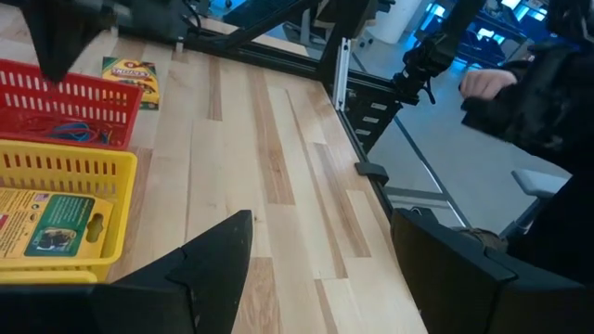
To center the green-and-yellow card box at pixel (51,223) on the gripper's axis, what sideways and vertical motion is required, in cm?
Left by 22.0 centimetres; down by 7.3 centimetres
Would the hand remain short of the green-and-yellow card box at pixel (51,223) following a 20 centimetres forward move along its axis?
No
